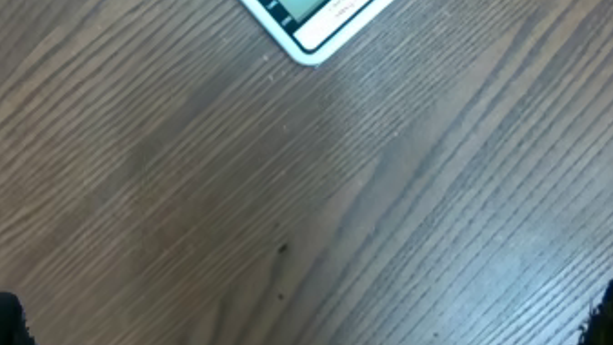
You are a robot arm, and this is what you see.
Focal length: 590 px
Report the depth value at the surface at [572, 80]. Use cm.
About 31.2 cm.
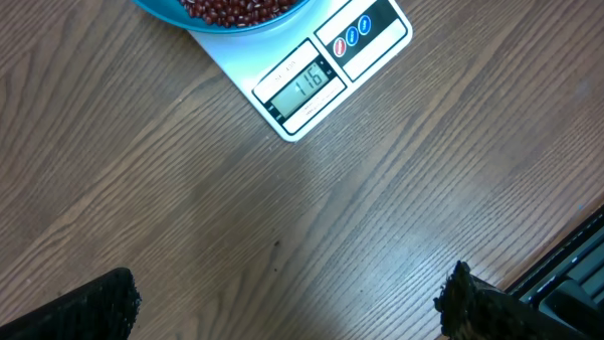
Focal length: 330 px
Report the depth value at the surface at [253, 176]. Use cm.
About 31.3 cm.
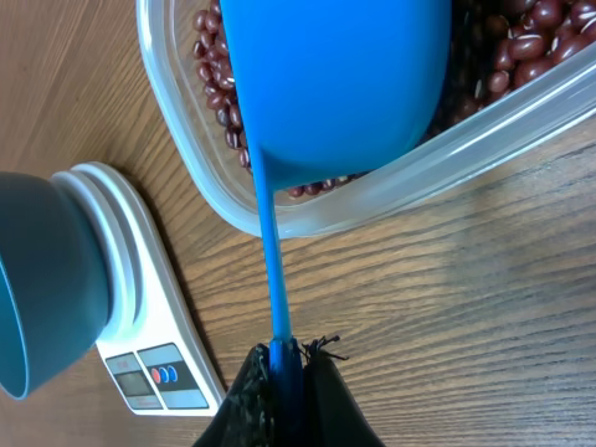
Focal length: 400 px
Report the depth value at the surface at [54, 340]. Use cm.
About 25.4 cm.
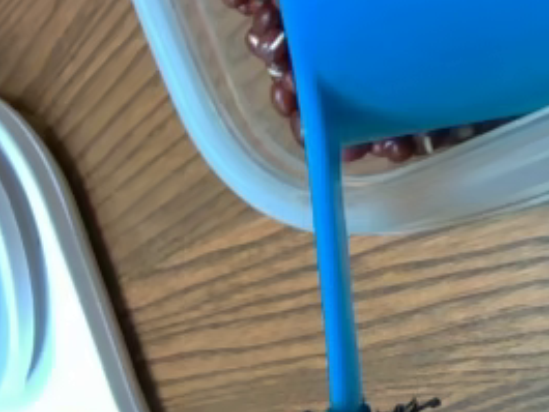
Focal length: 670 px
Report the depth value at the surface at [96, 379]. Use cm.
About 27.8 cm.
